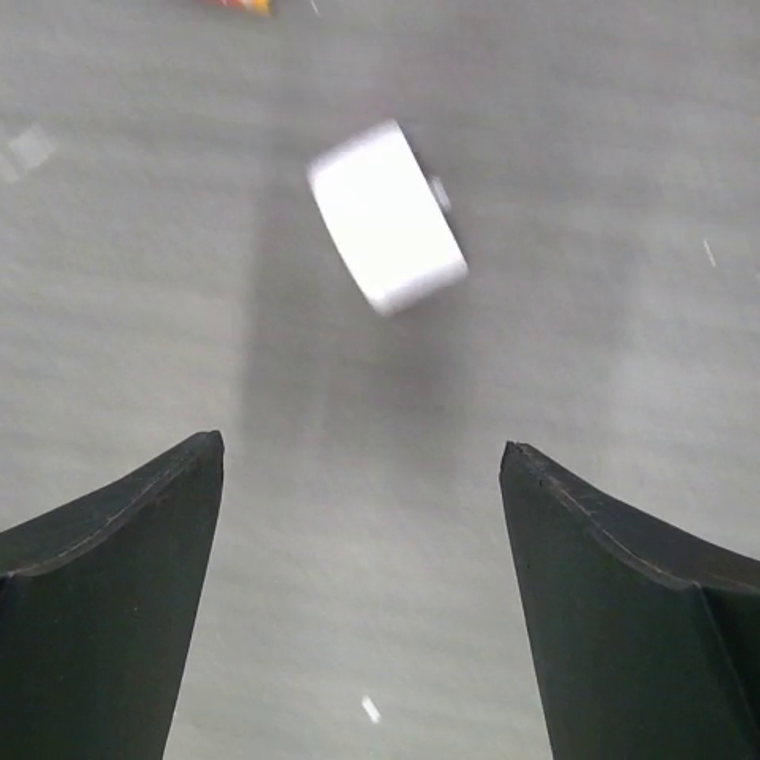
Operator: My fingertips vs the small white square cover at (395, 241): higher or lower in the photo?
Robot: Lower.
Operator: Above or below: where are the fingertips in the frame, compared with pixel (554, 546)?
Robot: Above.
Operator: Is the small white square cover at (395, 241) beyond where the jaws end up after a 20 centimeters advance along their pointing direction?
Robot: Nope.
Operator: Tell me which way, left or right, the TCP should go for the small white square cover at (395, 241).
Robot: Right.
